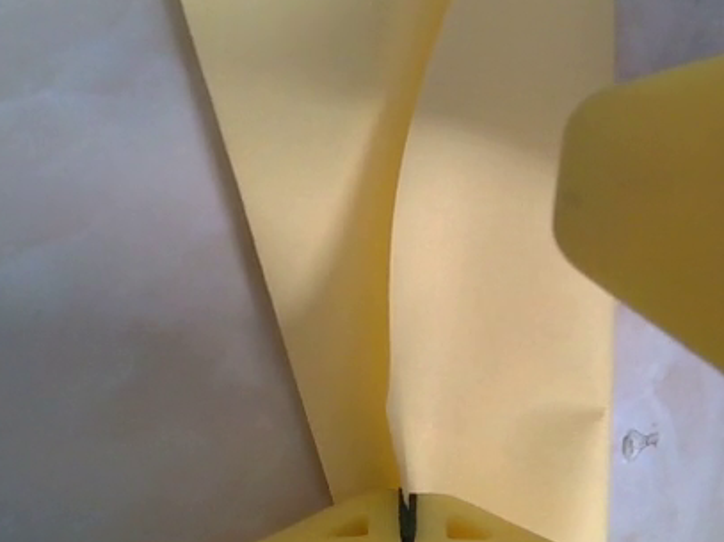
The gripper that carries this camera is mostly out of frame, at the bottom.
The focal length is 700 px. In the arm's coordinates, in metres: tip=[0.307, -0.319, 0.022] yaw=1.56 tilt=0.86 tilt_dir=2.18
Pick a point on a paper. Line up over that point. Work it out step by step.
Paper: at (504, 253)
Spot straight below the gripper: (377, 518)
Error right in the picture ≈ 0.025 m
Error up in the picture ≈ 0.038 m
Picture right, in the arm's axes = (cos(yaw), sin(yaw)) = (cos(1.56), sin(1.56)) = (0.011, 1.000)
Picture up, in the arm's axes = (-sin(yaw), cos(yaw)) = (-1.000, 0.011)
Move = error right × picture right + error up × picture up = 0.025 × (0.011, 1.000) + 0.038 × (-1.000, 0.011) = (-0.038, 0.025) m
New position = tip + move = (0.307, -0.319) + (-0.038, 0.025) = (0.269, -0.294) m
Distance to move = √((-0.038)² + 0.025²) = 0.045 m
Lined up to begin with (within 0.02 m)? 0.045 ≥ 0.02, so no
